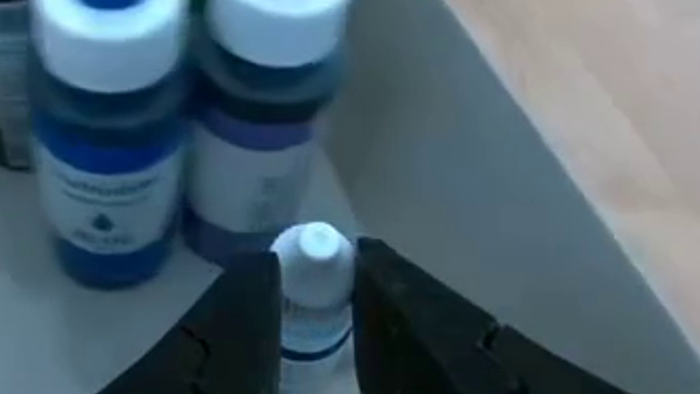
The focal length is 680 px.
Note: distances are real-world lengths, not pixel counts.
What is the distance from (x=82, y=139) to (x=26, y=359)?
7.4 centimetres

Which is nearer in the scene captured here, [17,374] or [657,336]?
[657,336]

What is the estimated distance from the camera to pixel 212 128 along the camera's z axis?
14.8 centimetres

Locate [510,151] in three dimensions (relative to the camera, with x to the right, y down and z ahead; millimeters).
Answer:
(35, -10, 158)

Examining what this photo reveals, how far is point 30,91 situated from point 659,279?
203mm

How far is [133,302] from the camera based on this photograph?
0.18 meters

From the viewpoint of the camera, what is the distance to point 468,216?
0.569 ft

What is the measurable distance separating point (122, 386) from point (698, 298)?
22.2 centimetres

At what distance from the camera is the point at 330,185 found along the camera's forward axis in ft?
0.73

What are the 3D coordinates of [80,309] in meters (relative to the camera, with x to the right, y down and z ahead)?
(-0.074, 0.031, 0.180)

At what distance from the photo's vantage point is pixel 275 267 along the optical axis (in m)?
0.10

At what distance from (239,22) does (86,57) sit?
0.03 meters

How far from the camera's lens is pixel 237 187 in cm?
16.2

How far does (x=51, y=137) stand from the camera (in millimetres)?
133

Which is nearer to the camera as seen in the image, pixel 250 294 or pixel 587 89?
pixel 250 294

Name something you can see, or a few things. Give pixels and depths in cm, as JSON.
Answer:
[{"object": "small white-capped bottle", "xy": [307, 273], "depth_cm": 10.7}]

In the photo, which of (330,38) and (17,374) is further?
(17,374)

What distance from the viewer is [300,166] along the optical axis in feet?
0.54
